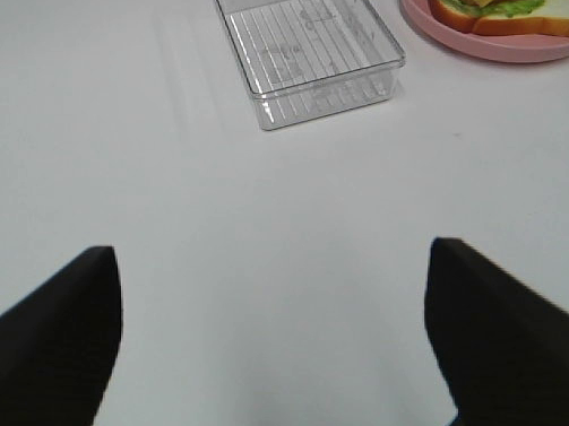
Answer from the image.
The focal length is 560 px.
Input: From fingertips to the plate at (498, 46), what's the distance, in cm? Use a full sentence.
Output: The plate at (498, 46) lies roughly 44cm from the fingertips.
